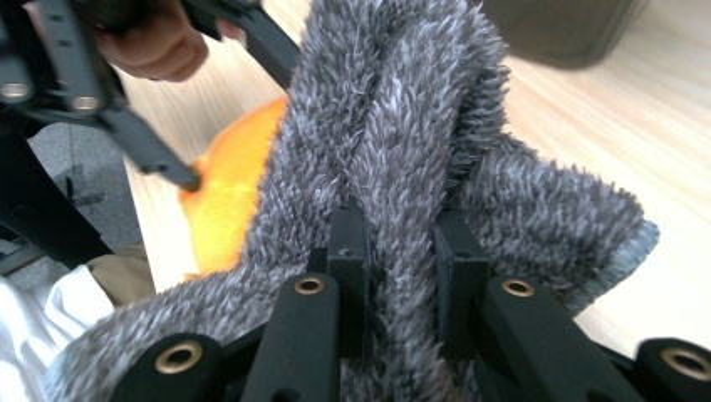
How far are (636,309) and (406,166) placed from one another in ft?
0.543

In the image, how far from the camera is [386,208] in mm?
82

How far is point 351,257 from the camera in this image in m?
0.071

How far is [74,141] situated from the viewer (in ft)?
4.665

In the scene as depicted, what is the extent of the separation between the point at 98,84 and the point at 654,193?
275 mm

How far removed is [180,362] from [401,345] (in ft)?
0.140

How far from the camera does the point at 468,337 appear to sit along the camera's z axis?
0.075 m

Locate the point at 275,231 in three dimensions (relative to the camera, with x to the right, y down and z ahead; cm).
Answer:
(-2.0, 0.8, 9.3)

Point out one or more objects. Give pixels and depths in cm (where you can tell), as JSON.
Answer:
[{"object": "orange ball", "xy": [227, 193]}, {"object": "grey fuzzy cloth", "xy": [394, 108], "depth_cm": 8.1}]

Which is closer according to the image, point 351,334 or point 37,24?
point 351,334

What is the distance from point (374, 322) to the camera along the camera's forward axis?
0.080 meters

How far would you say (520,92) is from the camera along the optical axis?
0.856 ft

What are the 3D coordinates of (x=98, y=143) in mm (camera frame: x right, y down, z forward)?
(-986, -222, 1387)

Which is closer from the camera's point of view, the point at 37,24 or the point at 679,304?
the point at 37,24

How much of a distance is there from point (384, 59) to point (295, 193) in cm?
3.9

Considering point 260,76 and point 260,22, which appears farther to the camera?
point 260,76

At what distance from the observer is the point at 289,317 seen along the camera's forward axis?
61 millimetres

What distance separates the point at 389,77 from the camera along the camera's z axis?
0.082 meters
